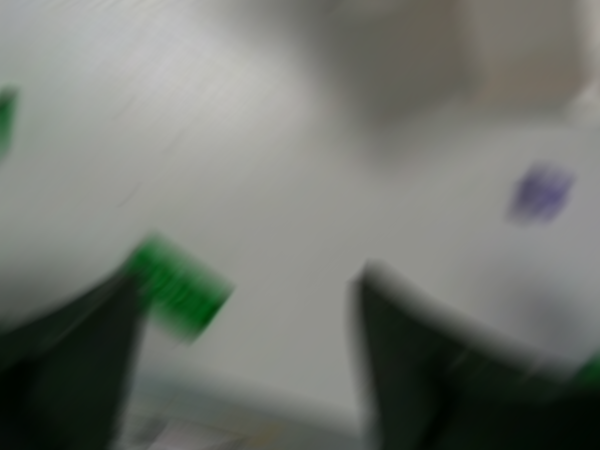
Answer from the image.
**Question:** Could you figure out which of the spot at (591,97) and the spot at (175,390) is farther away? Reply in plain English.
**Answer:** Of the spot at (591,97) and the spot at (175,390), the more distant from the viewpoint is the spot at (175,390).

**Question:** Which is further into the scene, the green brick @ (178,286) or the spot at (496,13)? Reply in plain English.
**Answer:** Of the green brick @ (178,286) and the spot at (496,13), the one sitting further away is the green brick @ (178,286).

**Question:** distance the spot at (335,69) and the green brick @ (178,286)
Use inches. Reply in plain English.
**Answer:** Taking depth into account, the spot at (335,69) and the green brick @ (178,286) are 6.9 inches apart.

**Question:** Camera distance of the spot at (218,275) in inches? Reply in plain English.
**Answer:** Relative to the camera, the spot at (218,275) sits at a depth of 12.5 inches.

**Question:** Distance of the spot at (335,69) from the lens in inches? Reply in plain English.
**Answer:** The camera is separated from the spot at (335,69) by 13.1 inches.

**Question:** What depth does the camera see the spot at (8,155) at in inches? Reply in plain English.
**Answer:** Relative to the camera, the spot at (8,155) sits at a depth of 10.0 inches.

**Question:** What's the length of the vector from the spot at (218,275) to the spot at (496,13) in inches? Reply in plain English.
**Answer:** The direct distance between the spot at (218,275) and the spot at (496,13) works out to 8.4 inches.

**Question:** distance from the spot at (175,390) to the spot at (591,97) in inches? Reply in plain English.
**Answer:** Taking depth into account, the spot at (175,390) and the spot at (591,97) are 11.1 inches apart.

